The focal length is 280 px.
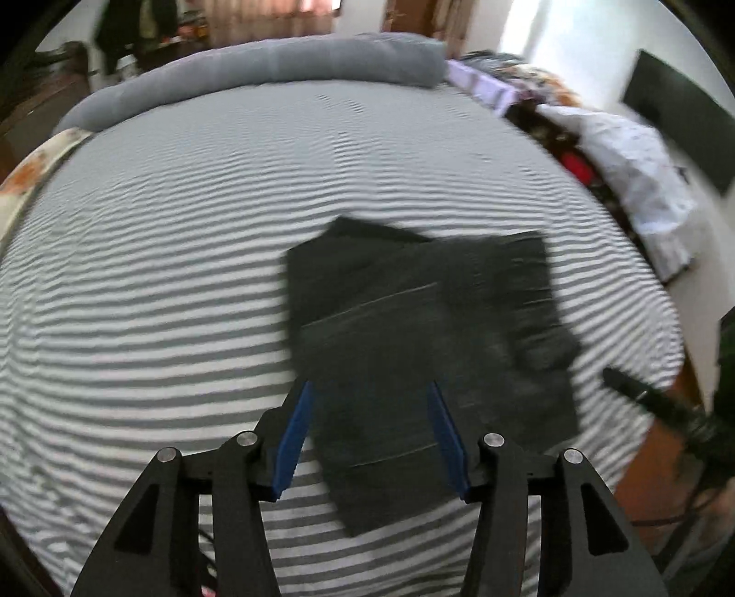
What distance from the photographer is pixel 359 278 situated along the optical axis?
0.220m

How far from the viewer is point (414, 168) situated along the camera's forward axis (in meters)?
0.388

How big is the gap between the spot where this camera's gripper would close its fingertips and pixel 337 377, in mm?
55

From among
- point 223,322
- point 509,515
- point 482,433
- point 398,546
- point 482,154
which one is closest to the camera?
point 509,515

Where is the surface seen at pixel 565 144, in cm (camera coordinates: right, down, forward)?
(120.1, -101.3, 119.3)

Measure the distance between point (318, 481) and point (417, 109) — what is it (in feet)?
2.583

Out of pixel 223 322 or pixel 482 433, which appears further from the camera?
pixel 223 322

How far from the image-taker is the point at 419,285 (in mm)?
218

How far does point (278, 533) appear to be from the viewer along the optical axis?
0.469ft

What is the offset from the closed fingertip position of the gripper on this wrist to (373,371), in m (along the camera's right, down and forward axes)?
(0.003, 0.006, 0.054)

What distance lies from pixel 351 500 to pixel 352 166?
389 mm

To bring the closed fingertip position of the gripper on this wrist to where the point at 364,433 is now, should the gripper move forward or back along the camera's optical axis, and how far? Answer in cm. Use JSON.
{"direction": "forward", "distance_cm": 3.7}

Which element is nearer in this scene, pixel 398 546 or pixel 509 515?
pixel 509 515

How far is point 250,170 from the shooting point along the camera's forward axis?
1.090ft

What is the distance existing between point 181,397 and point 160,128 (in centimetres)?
66.1

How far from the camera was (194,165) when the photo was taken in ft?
1.096

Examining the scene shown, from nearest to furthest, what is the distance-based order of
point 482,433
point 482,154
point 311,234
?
point 482,433 < point 311,234 < point 482,154

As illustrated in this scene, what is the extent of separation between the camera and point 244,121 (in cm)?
43.9

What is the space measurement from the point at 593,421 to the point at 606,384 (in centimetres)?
5.7

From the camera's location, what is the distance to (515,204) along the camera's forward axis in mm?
389

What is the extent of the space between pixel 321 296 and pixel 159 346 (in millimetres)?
150

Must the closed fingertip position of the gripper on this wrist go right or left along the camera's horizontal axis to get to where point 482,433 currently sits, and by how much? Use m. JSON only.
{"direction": "right", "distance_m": 0.035}

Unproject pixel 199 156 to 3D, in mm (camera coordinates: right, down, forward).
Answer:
(-275, -249, 350)

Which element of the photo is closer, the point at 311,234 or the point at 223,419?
the point at 223,419

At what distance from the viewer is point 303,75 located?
0.655 metres

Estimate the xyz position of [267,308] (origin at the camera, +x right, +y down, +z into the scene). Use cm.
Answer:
(-8.6, -0.2, 22.8)

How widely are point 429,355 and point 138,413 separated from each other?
23.5 centimetres
